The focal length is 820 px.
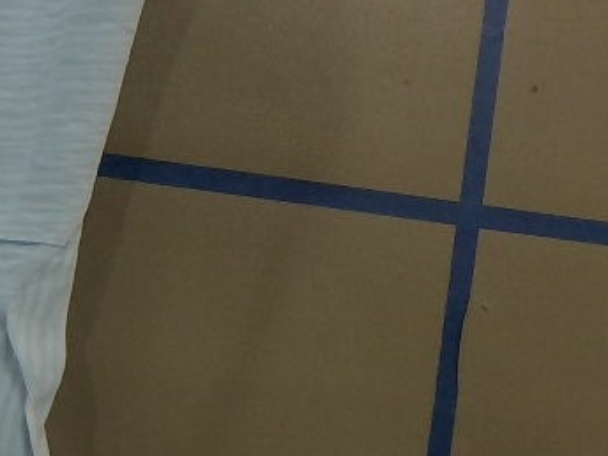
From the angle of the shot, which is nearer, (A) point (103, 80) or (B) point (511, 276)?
(A) point (103, 80)

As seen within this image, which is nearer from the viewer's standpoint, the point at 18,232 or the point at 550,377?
the point at 18,232

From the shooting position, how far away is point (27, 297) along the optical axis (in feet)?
1.035

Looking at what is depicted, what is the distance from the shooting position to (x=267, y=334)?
334mm

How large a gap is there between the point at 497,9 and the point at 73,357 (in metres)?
0.228

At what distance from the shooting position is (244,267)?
33.4 centimetres

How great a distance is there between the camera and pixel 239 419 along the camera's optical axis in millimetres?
331

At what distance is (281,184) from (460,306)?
90mm

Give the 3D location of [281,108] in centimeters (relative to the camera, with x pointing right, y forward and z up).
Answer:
(-0.9, 33.9, 4.9)

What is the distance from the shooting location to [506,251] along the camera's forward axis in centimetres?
34.6

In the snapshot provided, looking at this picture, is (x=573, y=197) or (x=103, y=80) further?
(x=573, y=197)

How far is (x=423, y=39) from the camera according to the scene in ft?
1.137

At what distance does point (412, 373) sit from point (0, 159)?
0.188 meters

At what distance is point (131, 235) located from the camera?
33.0cm

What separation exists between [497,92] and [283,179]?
0.098m

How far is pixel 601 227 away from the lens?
350 millimetres

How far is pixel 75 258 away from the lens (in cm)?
32.5

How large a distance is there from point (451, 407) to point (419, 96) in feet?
0.428

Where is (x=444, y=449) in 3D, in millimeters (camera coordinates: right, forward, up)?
(58, 339, -92)

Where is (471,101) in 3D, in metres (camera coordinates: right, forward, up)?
(0.070, 0.347, 0.053)

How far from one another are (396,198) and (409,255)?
2.4cm
